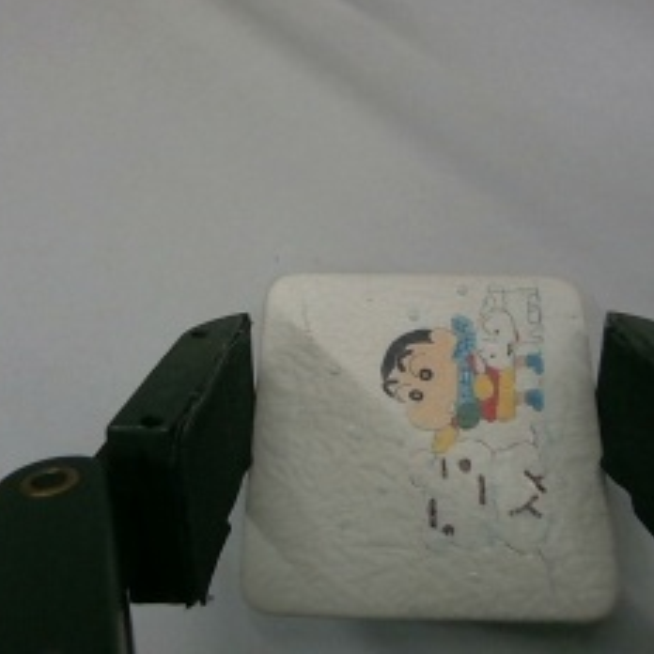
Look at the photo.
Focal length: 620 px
### Please work out how wide the small white card @ (x=427, y=511) is.
It's about 4.8cm across.

### Say the depth of the small white card @ (x=427, y=511).
The small white card @ (x=427, y=511) sits about 8.2cm away.

